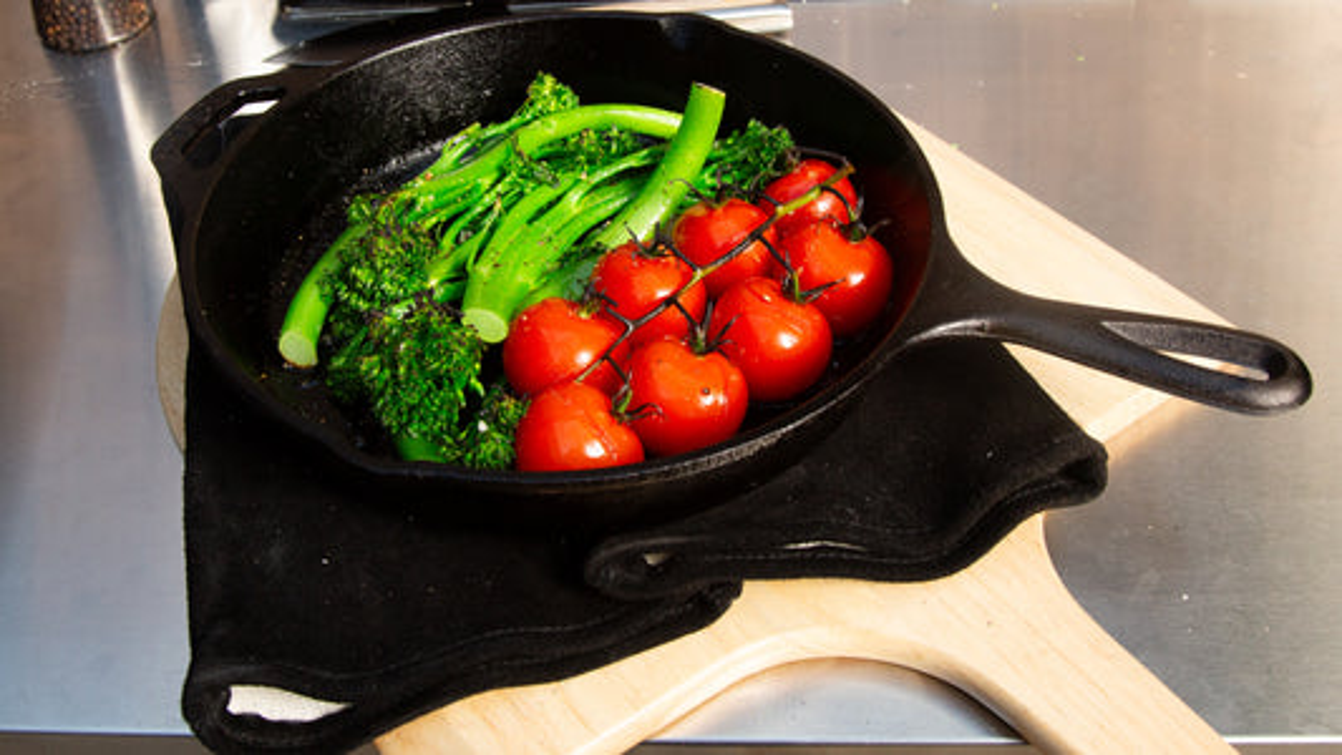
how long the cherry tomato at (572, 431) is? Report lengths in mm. Maybe 38 millimeters.
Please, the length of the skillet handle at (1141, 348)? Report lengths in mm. Maybe 119 millimeters.
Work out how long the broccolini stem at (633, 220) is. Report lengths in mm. My estimate is 128 millimeters.
